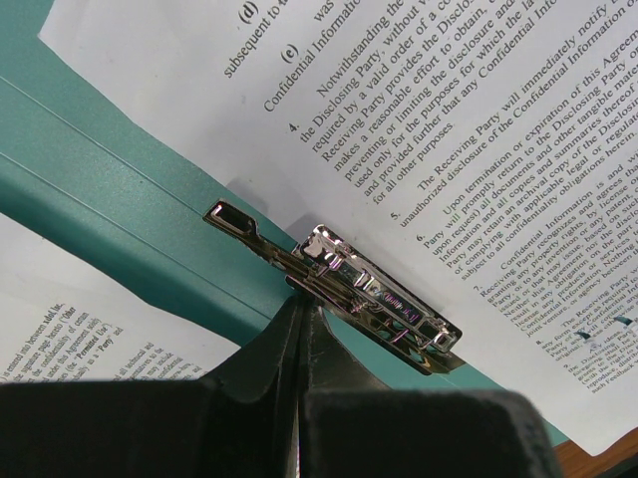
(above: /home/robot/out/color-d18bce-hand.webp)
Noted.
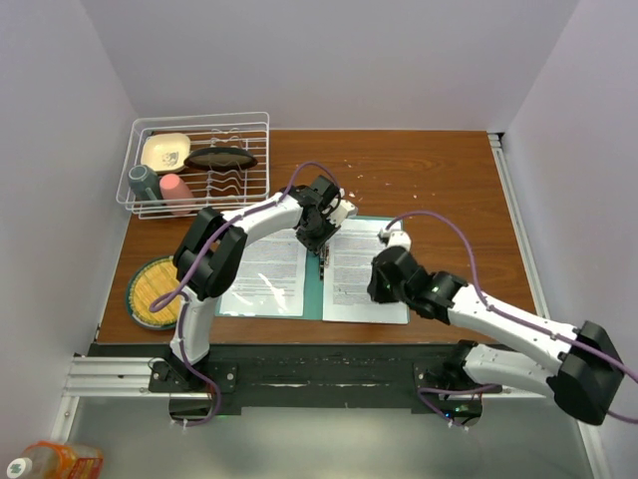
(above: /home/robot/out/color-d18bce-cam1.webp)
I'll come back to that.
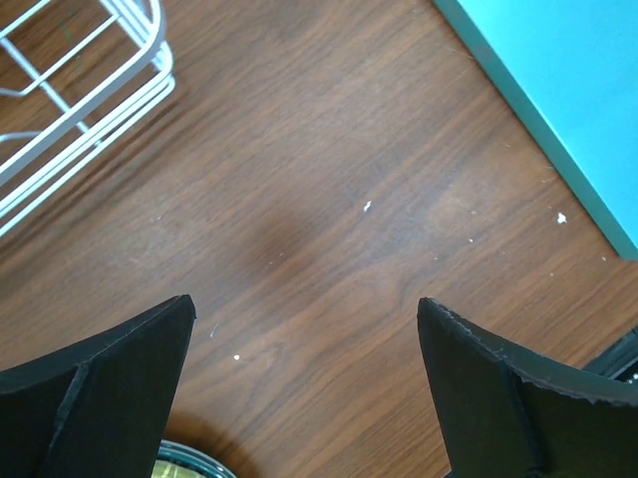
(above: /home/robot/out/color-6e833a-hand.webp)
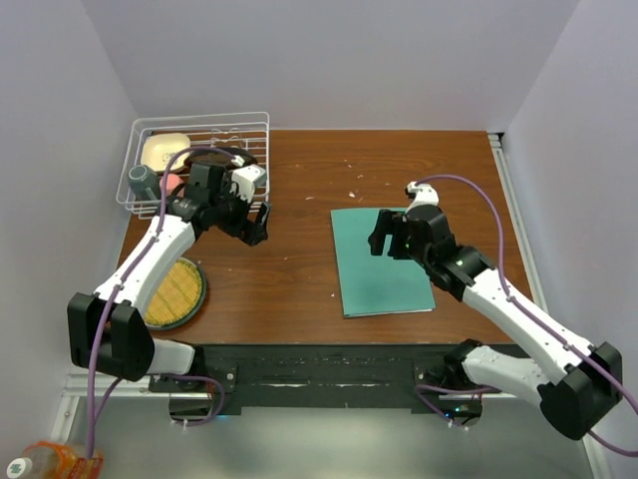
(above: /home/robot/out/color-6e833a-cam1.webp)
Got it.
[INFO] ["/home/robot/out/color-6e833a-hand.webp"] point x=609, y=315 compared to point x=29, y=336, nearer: point x=29, y=336
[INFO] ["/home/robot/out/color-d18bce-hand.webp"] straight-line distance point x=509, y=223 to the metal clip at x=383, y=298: 2.1 in
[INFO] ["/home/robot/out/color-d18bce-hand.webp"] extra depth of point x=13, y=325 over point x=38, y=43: 1.7 in
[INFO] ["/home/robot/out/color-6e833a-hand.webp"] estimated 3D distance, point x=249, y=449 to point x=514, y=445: 10.8 in
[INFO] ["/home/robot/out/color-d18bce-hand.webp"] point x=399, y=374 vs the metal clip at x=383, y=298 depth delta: 1.4 in
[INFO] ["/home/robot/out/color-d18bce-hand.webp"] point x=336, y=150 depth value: 4.8 in
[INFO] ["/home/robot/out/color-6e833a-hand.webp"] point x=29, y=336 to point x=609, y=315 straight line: 17.9 in
